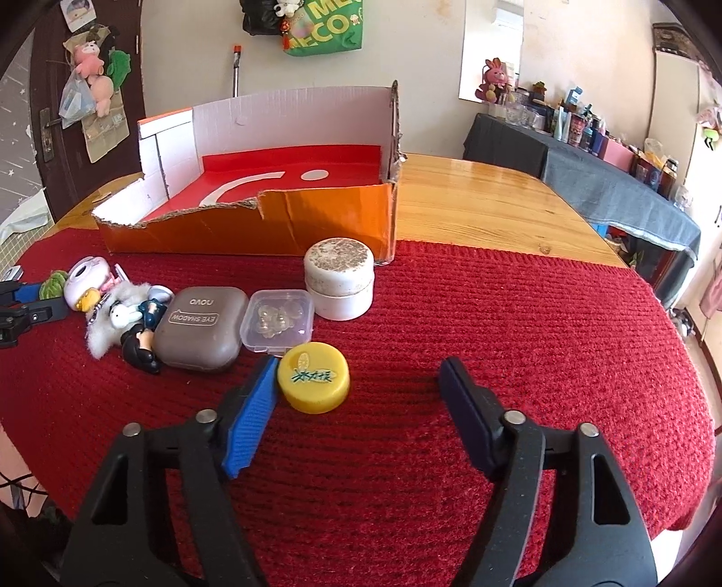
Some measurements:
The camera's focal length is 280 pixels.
More than 42 cm between the camera and the point at (468, 234)? Write 1 for yes and 0 for no.
=> 0
What's the z-distance of the point at (445, 417) from the camera (centimetres)? Leave out the unit.
=> 10.2
does the point at (465, 265) sit further than 10 cm away from the lens
Write 1 for yes and 0 for no.
=> 1
What is the true 3D distance from the point at (468, 234) to the point at (403, 492) (centimetres)? Leave out the unit.
=> 20.2
What's the z-distance of the point at (241, 329) from the camera (centimetres)? Leave out the unit.
=> 11.9
